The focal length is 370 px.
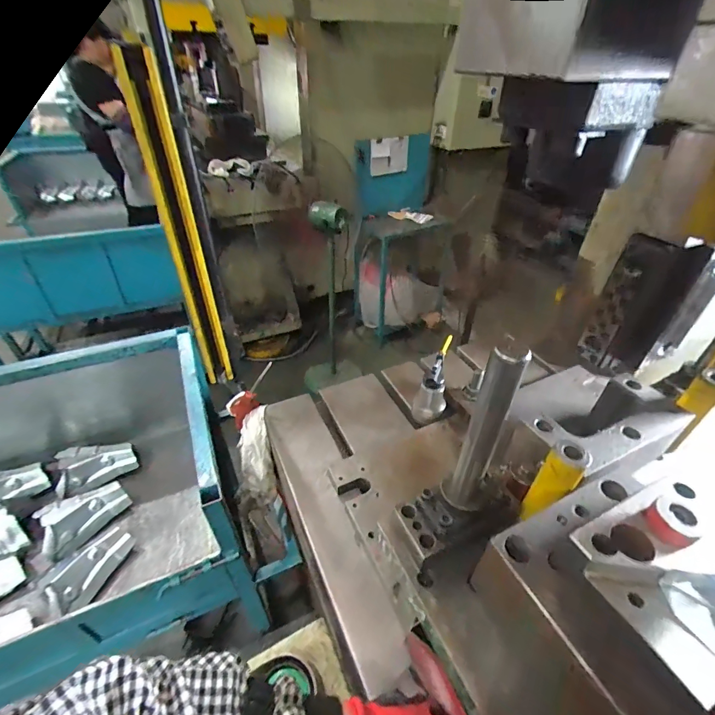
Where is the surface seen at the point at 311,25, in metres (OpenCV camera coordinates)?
(-0.265, -1.928, 2.156)

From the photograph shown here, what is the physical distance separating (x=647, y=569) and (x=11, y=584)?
1315 mm

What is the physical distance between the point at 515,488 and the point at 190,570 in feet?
2.30

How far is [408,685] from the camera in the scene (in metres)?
0.44

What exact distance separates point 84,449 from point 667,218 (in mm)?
1440

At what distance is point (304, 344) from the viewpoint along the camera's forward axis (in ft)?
9.59

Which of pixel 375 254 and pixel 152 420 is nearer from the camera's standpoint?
pixel 152 420

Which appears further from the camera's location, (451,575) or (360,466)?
(360,466)

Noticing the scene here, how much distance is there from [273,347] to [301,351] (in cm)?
22.3

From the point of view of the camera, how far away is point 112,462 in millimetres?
1148

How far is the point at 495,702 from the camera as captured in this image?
0.37m

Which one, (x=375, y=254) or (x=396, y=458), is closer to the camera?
(x=396, y=458)

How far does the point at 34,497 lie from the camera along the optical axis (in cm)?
110.8

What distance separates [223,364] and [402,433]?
1.360ft

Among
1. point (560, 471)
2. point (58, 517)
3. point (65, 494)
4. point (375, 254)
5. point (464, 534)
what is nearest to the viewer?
point (560, 471)

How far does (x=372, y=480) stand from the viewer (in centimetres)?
66.6

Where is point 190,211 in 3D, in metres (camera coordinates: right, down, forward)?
(-0.282, -0.247, 0.626)

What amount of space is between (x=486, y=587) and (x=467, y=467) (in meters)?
0.15

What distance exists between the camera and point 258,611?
50.87 inches

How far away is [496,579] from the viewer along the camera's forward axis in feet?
1.42

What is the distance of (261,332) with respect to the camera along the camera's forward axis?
288.4 centimetres

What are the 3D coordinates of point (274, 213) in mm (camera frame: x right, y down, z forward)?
(-525, -904, 2337)

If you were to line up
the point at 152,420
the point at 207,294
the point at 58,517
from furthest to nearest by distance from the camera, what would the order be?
the point at 152,420 → the point at 58,517 → the point at 207,294
